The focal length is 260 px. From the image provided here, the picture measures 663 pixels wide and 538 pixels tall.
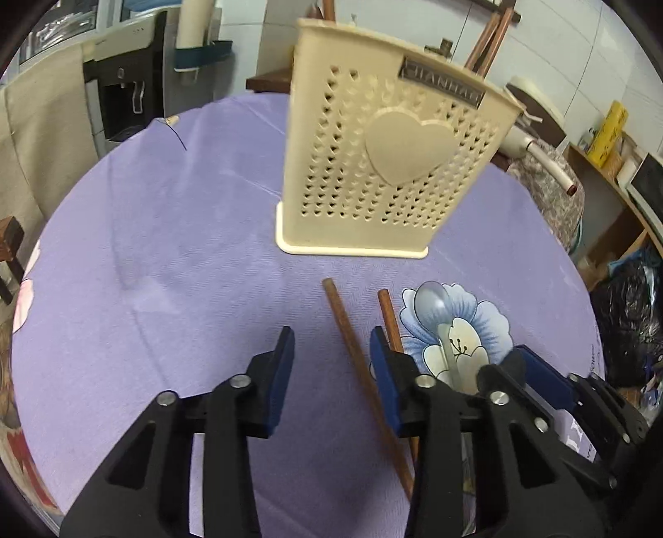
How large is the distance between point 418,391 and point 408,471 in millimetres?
89

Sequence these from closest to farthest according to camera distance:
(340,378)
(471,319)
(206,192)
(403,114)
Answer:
(403,114), (340,378), (471,319), (206,192)

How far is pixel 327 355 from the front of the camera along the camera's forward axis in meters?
0.149

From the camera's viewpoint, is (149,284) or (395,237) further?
(395,237)

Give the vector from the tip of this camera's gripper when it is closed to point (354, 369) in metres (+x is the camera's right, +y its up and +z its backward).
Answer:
(0.014, -0.027, -0.016)

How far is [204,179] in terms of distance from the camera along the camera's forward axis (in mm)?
224

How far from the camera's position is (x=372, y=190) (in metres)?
0.154

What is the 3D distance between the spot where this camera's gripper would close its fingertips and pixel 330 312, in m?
0.038

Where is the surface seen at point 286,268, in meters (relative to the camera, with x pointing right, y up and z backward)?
(-0.032, 0.000, -0.182)

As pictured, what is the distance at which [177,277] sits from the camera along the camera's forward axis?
0.157 m

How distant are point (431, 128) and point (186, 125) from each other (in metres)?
0.349

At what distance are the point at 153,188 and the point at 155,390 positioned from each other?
0.645 ft

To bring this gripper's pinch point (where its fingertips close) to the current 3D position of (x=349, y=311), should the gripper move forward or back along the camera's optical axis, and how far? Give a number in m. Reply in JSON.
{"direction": "forward", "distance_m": 0.040}

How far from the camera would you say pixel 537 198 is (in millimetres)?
554

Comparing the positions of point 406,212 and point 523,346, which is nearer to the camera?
point 523,346

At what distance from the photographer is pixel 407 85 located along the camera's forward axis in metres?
0.097

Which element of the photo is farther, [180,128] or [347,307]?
[180,128]

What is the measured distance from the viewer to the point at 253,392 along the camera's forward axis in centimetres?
7.1

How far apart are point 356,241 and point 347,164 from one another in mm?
70

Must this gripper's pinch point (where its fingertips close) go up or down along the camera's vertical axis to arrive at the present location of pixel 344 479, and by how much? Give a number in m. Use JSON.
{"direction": "down", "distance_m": 0.081}

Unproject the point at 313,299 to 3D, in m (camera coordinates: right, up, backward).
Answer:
(-0.012, -0.021, -0.171)

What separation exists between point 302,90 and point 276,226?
0.390 ft

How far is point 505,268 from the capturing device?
0.235 m

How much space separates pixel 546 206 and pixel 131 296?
92.8 centimetres

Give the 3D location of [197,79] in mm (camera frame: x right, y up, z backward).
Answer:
(-399, 563, -527)

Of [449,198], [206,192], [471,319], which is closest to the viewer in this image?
[449,198]

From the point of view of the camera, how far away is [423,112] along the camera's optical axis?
0.110 metres
